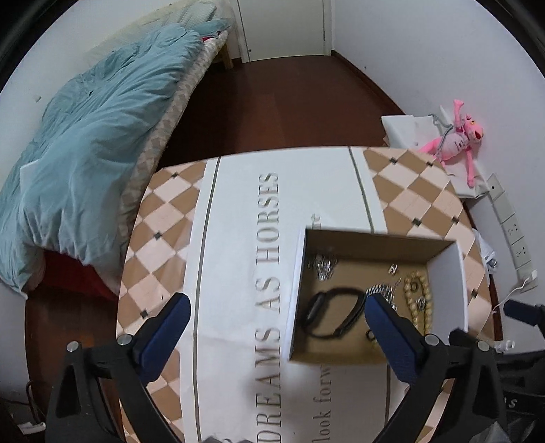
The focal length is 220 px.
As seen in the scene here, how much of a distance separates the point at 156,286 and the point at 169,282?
23 millimetres

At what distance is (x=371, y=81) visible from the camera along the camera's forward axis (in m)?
1.216

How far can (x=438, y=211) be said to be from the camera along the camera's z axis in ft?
0.856

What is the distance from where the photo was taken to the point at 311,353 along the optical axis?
0.197 m

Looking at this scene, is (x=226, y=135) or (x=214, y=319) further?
(x=226, y=135)

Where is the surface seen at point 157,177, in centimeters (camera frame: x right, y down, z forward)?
(-21.8, -8.5, 36.0)

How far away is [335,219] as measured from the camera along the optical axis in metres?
0.274

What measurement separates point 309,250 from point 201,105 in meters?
1.532

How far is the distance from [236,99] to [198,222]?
4.437 feet

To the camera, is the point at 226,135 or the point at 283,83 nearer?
the point at 226,135

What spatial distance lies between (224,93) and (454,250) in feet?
5.561

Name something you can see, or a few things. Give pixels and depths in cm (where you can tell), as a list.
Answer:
- small silver necklace (322, 265)
- black wristband (331, 314): 21.5 cm
- wooden bead bracelet (419, 302)
- white lettered runner (247, 211): 29.6 cm
- open cardboard box (449, 274): 16.9 cm
- blue duvet (83, 152)

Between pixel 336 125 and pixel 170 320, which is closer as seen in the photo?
pixel 170 320

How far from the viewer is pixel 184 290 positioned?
24.8 centimetres

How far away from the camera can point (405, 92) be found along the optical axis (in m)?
0.880

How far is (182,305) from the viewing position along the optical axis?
9.7 centimetres

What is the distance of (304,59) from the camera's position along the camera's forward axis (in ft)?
5.521

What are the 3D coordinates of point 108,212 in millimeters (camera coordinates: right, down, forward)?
(-276, -20, 285)
